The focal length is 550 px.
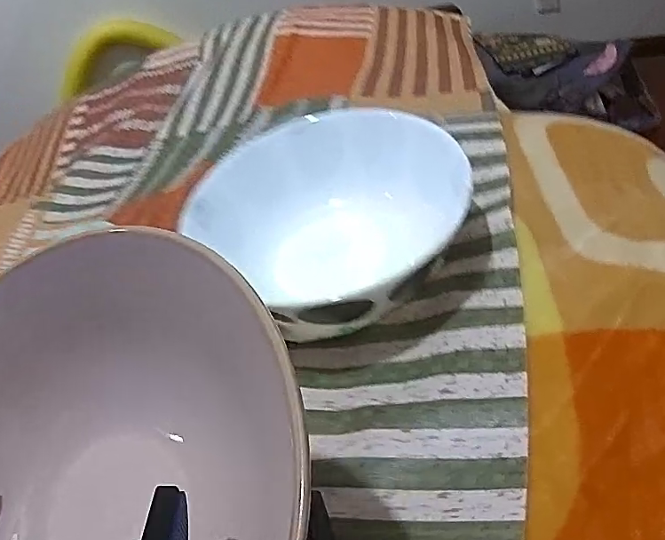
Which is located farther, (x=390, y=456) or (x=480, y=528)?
(x=390, y=456)

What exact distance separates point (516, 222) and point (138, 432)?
0.714 ft

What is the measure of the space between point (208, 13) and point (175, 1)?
0.308ft

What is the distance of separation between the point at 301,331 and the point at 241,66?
0.482m

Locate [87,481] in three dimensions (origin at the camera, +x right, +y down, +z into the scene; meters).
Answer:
(-0.080, 0.068, 0.157)

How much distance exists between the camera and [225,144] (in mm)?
498

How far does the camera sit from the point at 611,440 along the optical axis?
0.189 m

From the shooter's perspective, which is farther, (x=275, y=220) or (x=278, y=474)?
(x=275, y=220)

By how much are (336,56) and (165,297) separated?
538 millimetres

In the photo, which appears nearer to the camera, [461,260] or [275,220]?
[461,260]

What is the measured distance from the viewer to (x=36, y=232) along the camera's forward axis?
1.610 feet

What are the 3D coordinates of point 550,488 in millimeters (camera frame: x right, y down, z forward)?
(85, 76, 182)

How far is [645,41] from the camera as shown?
1.623m

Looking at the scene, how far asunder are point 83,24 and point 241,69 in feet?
3.070

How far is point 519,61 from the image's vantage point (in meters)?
1.277

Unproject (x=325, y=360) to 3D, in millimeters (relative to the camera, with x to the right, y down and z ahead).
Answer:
(-3, 42, 259)

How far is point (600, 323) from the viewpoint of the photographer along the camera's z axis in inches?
8.97

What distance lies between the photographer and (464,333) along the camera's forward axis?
24.2 centimetres

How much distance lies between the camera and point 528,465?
0.190 m

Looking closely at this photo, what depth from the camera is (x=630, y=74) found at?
131.5cm

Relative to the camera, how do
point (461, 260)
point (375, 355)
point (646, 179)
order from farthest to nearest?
point (646, 179) → point (461, 260) → point (375, 355)

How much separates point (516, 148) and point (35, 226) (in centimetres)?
44.6

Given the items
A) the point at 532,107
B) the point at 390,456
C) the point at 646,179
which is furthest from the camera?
the point at 532,107
